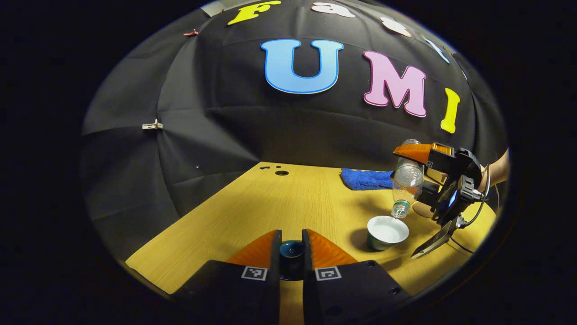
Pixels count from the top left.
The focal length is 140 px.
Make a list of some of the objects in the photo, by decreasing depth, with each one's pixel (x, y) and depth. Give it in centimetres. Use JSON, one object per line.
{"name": "blue towel", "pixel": [357, 179], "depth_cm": 46.8}
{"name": "blue letter U", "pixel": [279, 73], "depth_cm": 45.7}

